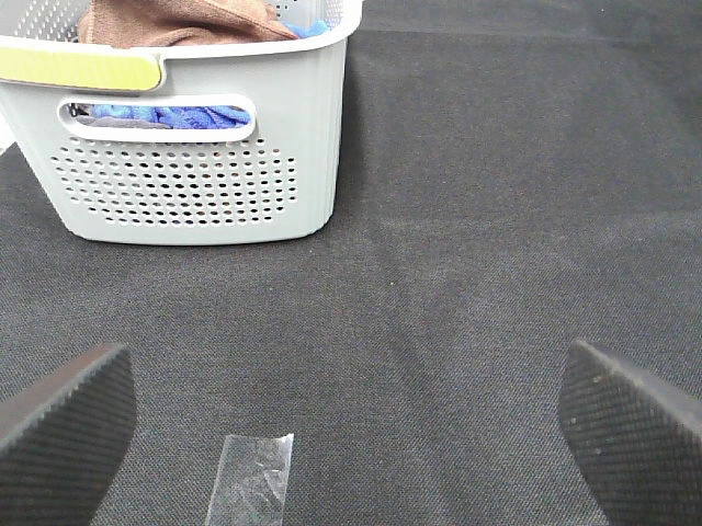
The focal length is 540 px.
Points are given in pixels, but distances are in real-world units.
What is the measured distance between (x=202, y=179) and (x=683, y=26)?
682 mm

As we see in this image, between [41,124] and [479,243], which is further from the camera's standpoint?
[479,243]

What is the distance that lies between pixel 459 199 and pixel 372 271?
11.6 cm

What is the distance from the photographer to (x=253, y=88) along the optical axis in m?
0.31

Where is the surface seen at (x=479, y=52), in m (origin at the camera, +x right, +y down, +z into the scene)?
(0.157, -0.226, 0.656)

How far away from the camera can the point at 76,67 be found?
0.28 metres

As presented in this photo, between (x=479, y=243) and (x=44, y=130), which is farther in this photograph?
(x=479, y=243)

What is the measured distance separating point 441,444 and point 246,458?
0.12 meters

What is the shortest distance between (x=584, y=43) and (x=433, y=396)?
0.53m

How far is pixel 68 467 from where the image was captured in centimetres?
9.4

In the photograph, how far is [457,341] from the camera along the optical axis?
0.39 m

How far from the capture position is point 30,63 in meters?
0.28

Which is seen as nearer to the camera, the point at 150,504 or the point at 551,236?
the point at 150,504

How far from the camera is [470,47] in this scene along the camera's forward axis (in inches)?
26.02

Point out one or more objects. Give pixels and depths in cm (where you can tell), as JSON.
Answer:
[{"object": "blue cloth", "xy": [166, 113]}, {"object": "towel", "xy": [181, 20], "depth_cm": 46.5}, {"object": "yellow-green strip", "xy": [82, 68], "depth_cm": 28.1}]

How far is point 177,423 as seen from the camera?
1.110ft

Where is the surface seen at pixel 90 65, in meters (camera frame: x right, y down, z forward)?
(-0.132, -0.089, 0.279)

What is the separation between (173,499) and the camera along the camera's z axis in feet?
1.02
